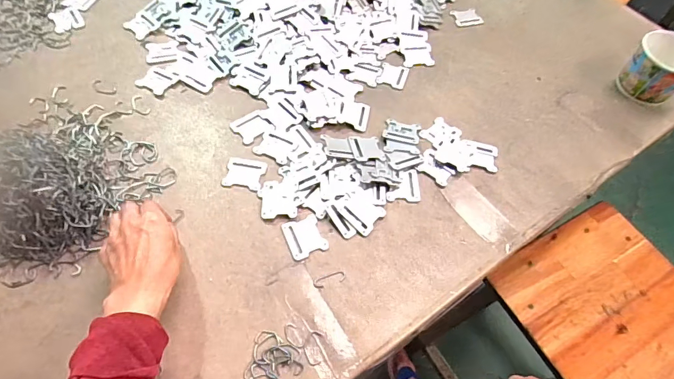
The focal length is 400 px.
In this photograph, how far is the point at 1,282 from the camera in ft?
1.447

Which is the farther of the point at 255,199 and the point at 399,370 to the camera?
the point at 399,370

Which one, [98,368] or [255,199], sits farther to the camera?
[255,199]

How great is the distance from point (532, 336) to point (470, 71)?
1.390 feet

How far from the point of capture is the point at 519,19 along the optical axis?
73.0 centimetres

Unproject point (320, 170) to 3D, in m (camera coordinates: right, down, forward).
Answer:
(-0.021, -0.024, 0.521)

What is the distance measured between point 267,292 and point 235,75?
33.8 centimetres

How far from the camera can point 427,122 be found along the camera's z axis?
58.6cm

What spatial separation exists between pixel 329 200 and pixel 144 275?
0.220m

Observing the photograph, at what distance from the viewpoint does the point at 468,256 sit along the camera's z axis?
1.571ft

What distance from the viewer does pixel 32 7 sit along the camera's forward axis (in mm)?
670

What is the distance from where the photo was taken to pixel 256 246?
47.7cm

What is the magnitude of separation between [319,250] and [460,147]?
24.4cm

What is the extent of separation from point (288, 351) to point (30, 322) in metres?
0.269

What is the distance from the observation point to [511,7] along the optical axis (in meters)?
0.748

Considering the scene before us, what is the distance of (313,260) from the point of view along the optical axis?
470 mm

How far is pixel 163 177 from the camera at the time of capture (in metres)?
0.520

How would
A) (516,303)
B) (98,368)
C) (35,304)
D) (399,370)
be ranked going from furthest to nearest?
(399,370) > (516,303) > (35,304) > (98,368)

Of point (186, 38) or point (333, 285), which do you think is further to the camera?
point (186, 38)

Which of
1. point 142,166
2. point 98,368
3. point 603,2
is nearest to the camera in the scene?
point 98,368

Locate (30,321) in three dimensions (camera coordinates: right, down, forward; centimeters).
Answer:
(-31.8, 13.7, 42.0)

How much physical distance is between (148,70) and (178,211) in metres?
0.259

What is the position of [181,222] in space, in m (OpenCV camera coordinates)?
(-0.188, 0.040, 0.488)
